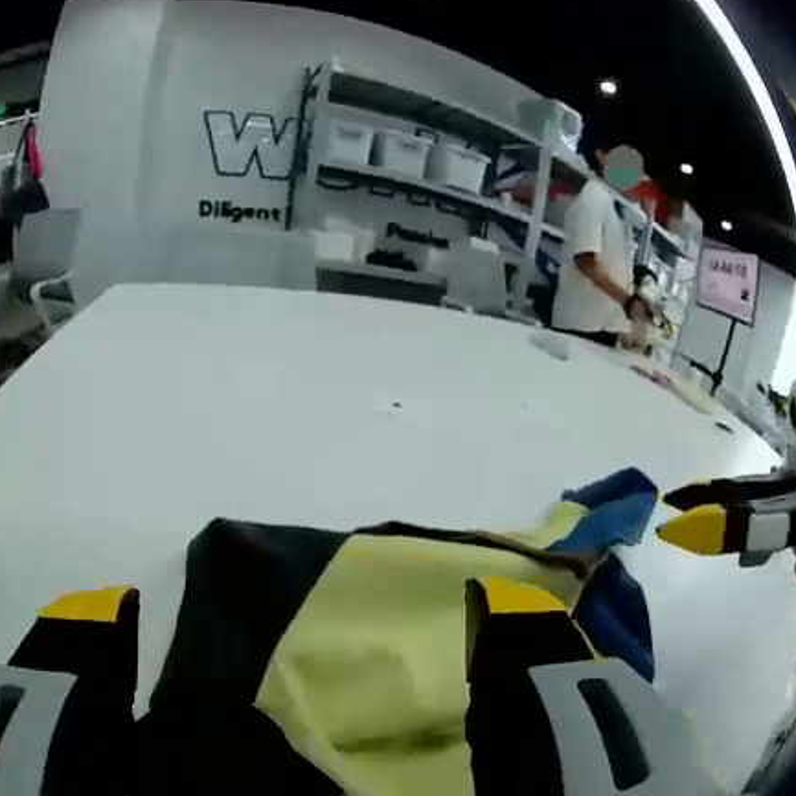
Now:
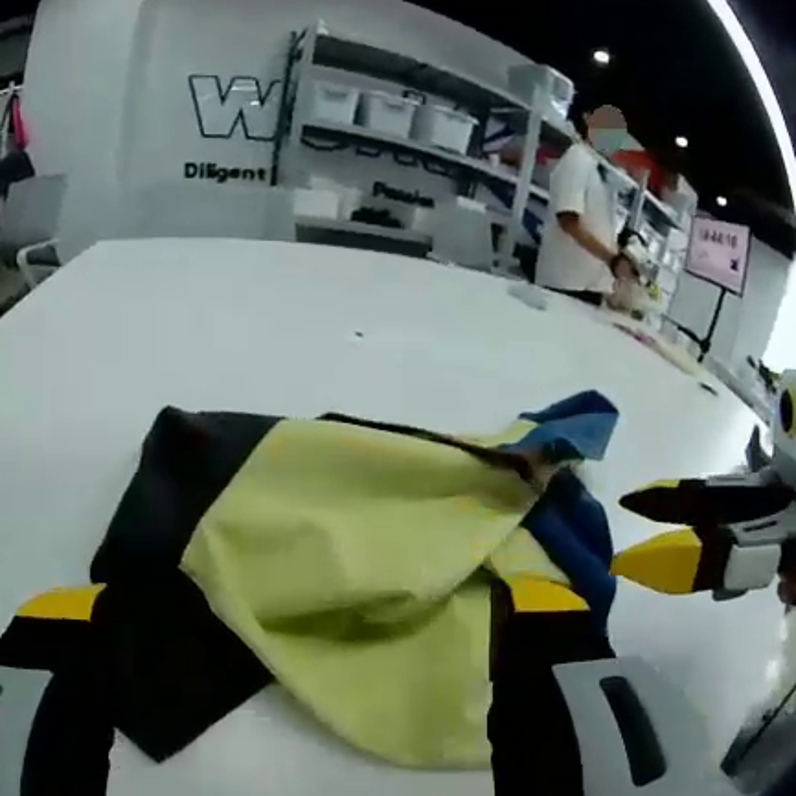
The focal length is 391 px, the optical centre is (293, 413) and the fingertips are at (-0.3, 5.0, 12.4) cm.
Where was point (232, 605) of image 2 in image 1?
[311, 738]
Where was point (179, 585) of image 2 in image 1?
[252, 718]
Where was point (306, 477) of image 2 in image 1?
[373, 597]
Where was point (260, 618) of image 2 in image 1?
[335, 743]
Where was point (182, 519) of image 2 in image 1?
[253, 654]
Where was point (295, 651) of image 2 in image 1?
[368, 768]
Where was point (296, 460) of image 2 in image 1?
[364, 581]
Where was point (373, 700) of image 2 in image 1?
out of view
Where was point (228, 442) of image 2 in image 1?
[291, 563]
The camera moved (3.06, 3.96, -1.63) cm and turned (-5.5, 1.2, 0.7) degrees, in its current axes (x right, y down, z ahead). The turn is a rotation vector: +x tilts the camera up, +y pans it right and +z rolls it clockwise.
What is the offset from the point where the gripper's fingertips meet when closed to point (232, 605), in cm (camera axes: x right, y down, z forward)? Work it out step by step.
Same point in image 1: (311, 738)
Lens distortion: too large to triangulate
Estimated depth ≈ 14.2 cm
Right of the camera ≈ -2.4 cm
Down from the camera ≈ 7.7 cm
From the fingertips = (right, down, depth) - fingertips = (-2.4, 7.7, 14.2) - (-0.3, 5.0, 12.4) = (-2.1, 2.7, 1.8) cm
Is that point where the fingertips would close? no
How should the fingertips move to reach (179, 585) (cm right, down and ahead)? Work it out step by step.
Same point in image 1: (252, 718)
Lens distortion: too large to triangulate
Estimated depth ≈ 15.4 cm
Right of the camera ≈ -5.0 cm
Down from the camera ≈ 7.5 cm
From the fingertips = (right, down, depth) - fingertips = (-5.0, 7.5, 15.4) - (-0.3, 5.0, 12.4) = (-4.7, 2.5, 3.0) cm
Is that point where the fingertips would close? no
